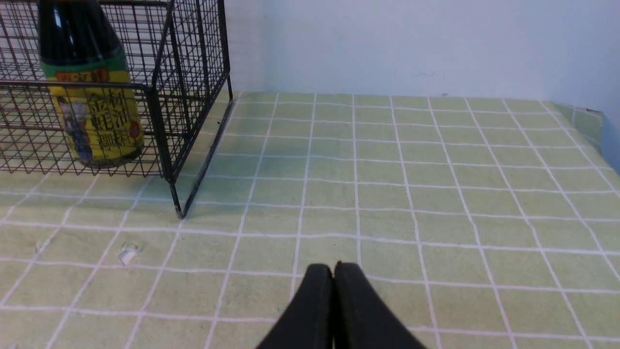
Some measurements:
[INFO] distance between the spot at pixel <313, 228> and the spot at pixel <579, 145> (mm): 326
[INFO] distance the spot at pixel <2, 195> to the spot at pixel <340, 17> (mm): 393
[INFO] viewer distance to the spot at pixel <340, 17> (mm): 523
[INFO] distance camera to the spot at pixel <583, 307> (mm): 305
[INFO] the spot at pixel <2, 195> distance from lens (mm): 388
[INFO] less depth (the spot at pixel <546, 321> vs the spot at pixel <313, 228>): spot at pixel <546, 321>
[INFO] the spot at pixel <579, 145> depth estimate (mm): 486
